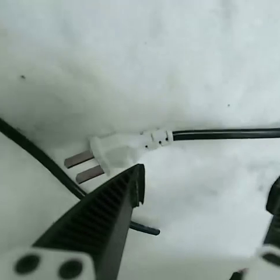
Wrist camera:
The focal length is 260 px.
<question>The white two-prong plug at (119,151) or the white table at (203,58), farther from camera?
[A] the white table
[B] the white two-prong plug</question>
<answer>B</answer>
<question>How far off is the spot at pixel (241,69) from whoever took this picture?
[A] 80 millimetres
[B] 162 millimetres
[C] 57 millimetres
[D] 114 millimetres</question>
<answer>D</answer>
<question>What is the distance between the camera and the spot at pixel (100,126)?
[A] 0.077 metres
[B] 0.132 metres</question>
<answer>B</answer>
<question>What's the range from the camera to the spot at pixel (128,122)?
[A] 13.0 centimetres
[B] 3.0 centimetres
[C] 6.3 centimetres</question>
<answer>A</answer>
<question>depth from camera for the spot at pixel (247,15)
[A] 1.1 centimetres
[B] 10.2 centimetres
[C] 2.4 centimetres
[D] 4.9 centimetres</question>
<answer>B</answer>
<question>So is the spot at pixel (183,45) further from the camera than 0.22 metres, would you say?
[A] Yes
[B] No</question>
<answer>B</answer>
